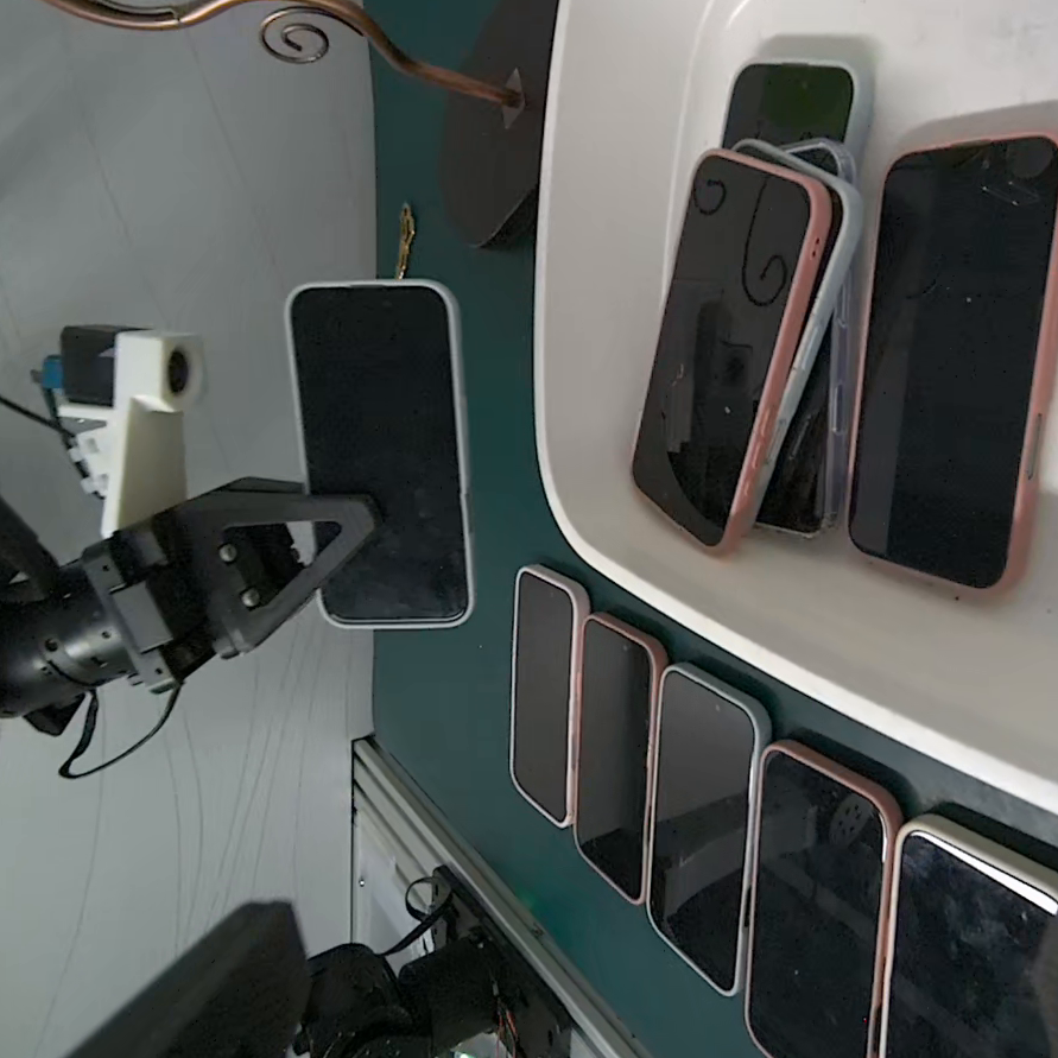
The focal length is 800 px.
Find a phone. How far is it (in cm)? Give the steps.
Pixel: (381, 453)
Edges: (303, 462), (465, 448)
Apparent size = sqrt((465 - 303)^2 + (462 - 448)^2) = 163 px
Real size ≈ 7.0 cm
Depth = focal length * real size / apparent size = 800 * 7.0 / 163 = 34.4 cm
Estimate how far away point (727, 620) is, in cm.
29.9
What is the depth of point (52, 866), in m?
0.699
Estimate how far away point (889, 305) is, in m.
0.316
